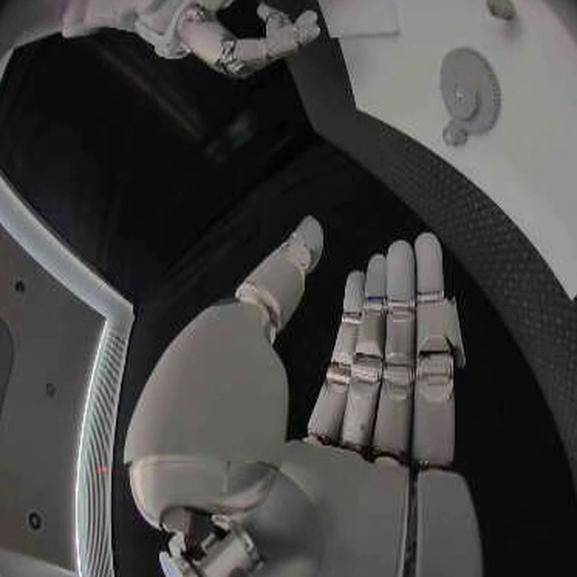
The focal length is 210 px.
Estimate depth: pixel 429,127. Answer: Estimated at 18.4 cm.
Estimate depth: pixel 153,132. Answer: Estimated at 93.1 cm.
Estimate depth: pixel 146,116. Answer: Estimated at 85.9 cm.
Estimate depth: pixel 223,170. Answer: Estimated at 125.8 cm.
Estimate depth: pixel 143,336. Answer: Estimated at 143.4 cm.
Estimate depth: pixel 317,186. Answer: Estimated at 118.0 cm.
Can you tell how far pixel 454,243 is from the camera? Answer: Looks like 22.6 cm.
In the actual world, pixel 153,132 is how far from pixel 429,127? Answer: About 127.9 cm.
